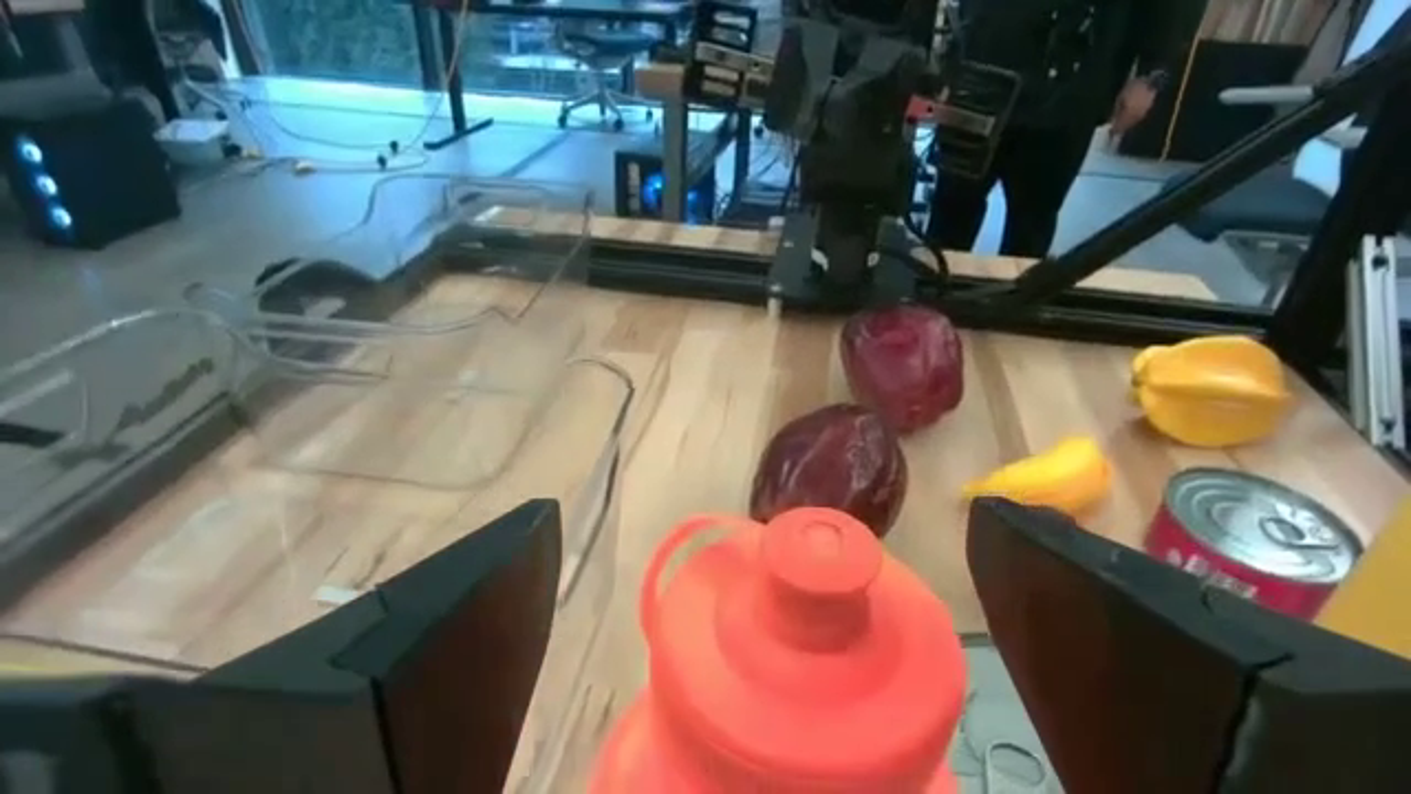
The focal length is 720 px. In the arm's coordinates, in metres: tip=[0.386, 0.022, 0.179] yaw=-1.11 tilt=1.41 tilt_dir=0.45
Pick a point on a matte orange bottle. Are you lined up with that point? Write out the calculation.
Matte orange bottle: at (801, 702)
Spot straight below the gripper: (776, 528)
Gap right in the image ≈ 0.003 m
Gap up in the image ≈ -0.023 m
Image right, in the arm's axes = (cos(yaw), sin(yaw)) = (cos(-1.11), sin(-1.11)) = (0.445, -0.896)
Image up, in the arm's axes = (-sin(yaw), cos(yaw)) = (0.896, 0.445)
Move = gap right · image right + gap up · image up = 0.003 · (0.445, -0.896) + (-0.023) · (0.896, 0.445) = (-0.019, -0.013) m
New position = tip + move = (0.386, 0.022) + (-0.019, -0.013) = (0.367, 0.009) m
Length of the move = √((-0.019)² + (-0.013)²) = 0.023 m
Lined up (within 0.02 m)? 0.023 ≥ 0.02, so no
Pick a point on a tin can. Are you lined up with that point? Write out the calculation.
Tin can: at (1242, 530)
Spot straight below the gripper: (776, 528)
Gap right in the image ≈ 0.261 m
Gap up in the image ≈ 0.191 m
Image right, in the arm's axes = (cos(yaw), sin(yaw)) = (cos(-1.11), sin(-1.11)) = (0.445, -0.896)
Image up, in the arm's axes = (-sin(yaw), cos(yaw)) = (0.896, 0.445)
Move = gap right · image right + gap up · image up = 0.261 · (0.445, -0.896) + 0.191 · (0.896, 0.445) = (0.287, -0.149) m
New position = tip + move = (0.386, 0.022) + (0.287, -0.149) = (0.673, -0.127) m
Length of the move = √(0.287² + (-0.149)²) = 0.323 m
Lined up (within 0.02 m)? 0.323 ≥ 0.02, so no
